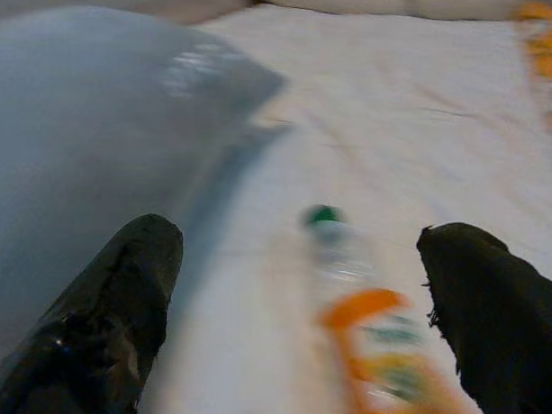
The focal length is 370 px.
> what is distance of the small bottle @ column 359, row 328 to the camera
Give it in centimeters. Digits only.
20.9
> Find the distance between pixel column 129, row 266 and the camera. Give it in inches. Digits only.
2.8
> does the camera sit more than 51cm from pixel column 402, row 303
No.
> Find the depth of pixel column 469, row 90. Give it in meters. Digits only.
0.539
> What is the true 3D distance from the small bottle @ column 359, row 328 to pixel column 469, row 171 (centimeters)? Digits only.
26.5
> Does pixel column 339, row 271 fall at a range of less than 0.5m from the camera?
Yes.
